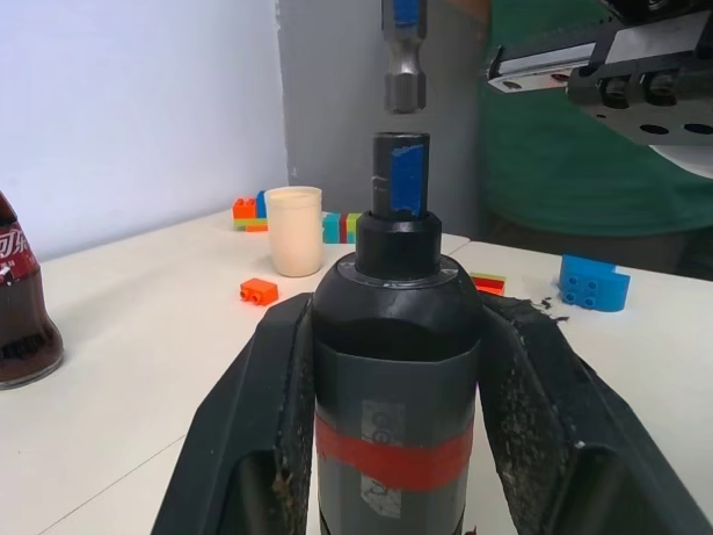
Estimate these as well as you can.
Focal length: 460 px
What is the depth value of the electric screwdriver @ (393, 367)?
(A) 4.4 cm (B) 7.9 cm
(B) 7.9 cm
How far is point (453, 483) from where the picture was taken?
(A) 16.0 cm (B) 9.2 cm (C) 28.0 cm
(B) 9.2 cm
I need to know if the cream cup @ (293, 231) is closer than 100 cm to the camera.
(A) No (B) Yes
(B) Yes
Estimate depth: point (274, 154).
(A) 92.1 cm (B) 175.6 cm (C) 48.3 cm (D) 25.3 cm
(A) 92.1 cm
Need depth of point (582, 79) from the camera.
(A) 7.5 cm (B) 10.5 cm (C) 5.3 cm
(B) 10.5 cm
